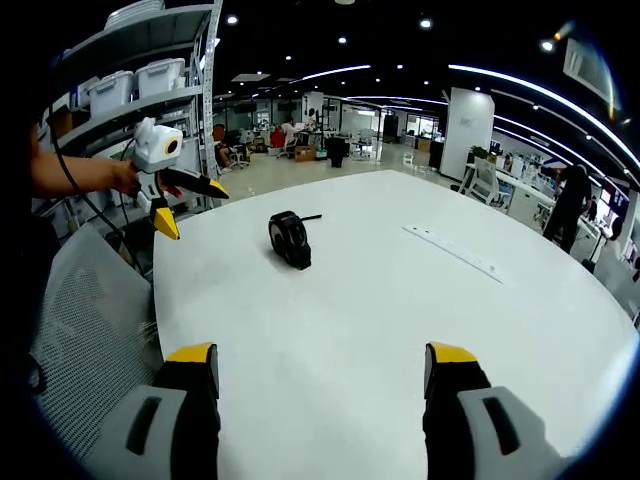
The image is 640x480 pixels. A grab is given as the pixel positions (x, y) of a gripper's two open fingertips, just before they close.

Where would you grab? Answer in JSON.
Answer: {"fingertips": [[268, 237], [308, 228]]}

